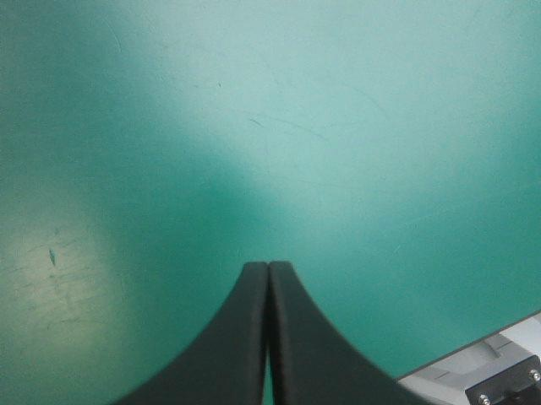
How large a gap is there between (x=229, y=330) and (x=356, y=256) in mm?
195

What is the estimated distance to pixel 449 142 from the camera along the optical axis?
27.0cm

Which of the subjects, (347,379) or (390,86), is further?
(390,86)

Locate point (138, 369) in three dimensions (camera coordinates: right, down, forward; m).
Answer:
(-0.077, 0.113, 0.252)

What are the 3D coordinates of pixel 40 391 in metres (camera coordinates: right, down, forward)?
(-0.131, 0.122, 0.245)

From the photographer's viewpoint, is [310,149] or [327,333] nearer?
[327,333]

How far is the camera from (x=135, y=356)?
0.252 metres

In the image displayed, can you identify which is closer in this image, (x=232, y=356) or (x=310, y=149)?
(x=232, y=356)

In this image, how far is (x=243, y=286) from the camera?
0.100m

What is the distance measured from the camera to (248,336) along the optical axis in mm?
79

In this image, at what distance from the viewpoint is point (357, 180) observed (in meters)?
0.265

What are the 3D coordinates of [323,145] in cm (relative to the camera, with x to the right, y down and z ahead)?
(3.5, -2.3, 26.2)

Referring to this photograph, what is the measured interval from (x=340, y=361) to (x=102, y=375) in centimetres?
22.7

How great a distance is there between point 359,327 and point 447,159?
121 millimetres

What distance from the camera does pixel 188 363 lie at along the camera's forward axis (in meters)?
0.070

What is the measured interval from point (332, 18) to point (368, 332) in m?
0.194

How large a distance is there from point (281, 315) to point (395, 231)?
0.642ft

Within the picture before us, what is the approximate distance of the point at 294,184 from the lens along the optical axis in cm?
26.1

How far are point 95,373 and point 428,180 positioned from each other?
234 millimetres

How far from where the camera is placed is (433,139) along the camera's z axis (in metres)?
0.269

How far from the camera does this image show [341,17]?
250 mm
